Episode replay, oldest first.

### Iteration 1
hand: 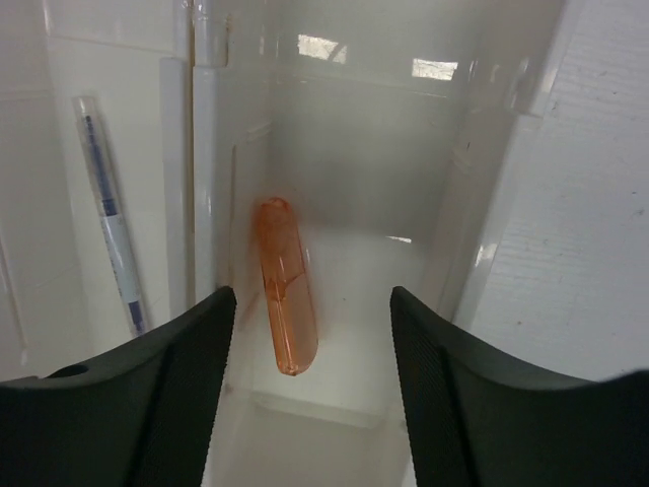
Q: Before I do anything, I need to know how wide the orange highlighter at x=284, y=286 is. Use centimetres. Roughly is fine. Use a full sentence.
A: The real width of the orange highlighter at x=284, y=286 is roughly 2 cm.
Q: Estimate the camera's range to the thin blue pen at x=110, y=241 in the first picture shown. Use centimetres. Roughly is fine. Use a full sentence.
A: The camera sees the thin blue pen at x=110, y=241 in the first picture shown at a depth of 20 cm.

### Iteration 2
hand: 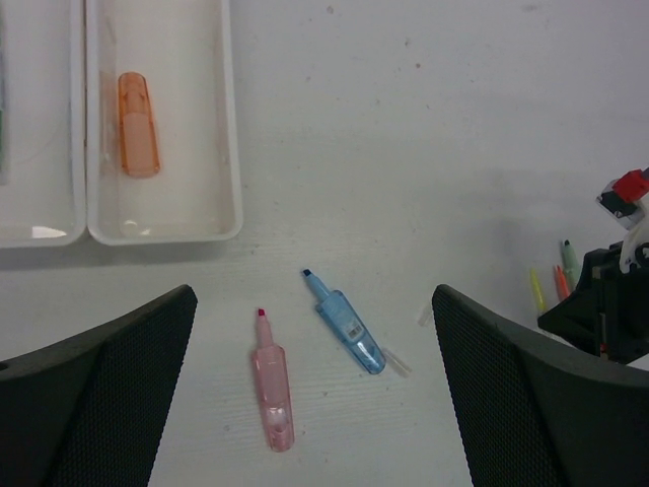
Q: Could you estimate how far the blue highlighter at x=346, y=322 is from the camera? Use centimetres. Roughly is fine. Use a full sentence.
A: Looking through the camera, the blue highlighter at x=346, y=322 is about 35 cm away.
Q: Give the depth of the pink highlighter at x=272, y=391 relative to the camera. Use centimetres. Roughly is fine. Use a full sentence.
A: The z-distance from the camera to the pink highlighter at x=272, y=391 is 32 cm.
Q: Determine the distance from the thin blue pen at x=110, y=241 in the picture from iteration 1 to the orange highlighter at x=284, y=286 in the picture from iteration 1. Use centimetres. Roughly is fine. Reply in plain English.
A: Straight-line distance, the thin blue pen at x=110, y=241 in the picture from iteration 1 to the orange highlighter at x=284, y=286 in the picture from iteration 1: 10 cm.
